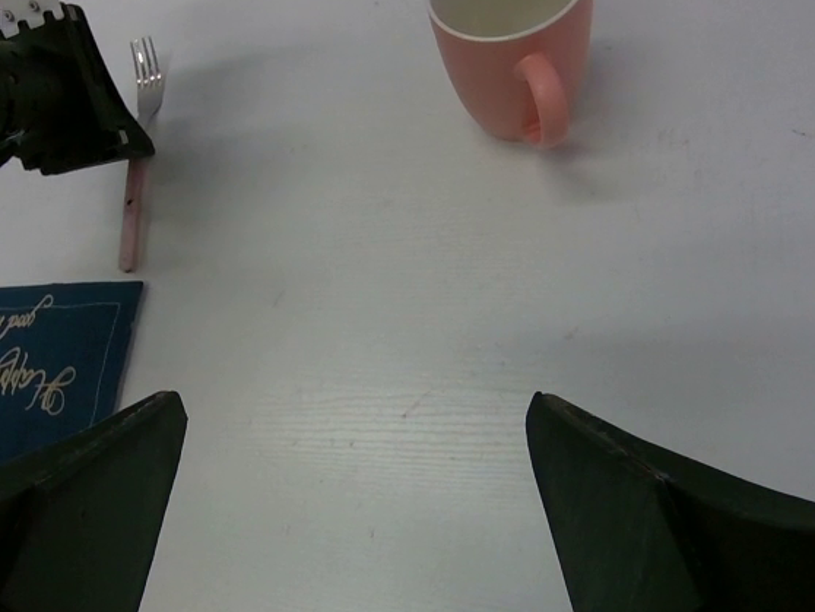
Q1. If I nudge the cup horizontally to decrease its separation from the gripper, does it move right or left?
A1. left

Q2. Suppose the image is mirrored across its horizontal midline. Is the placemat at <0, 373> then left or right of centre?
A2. left

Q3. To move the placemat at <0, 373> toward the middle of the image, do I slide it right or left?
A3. right

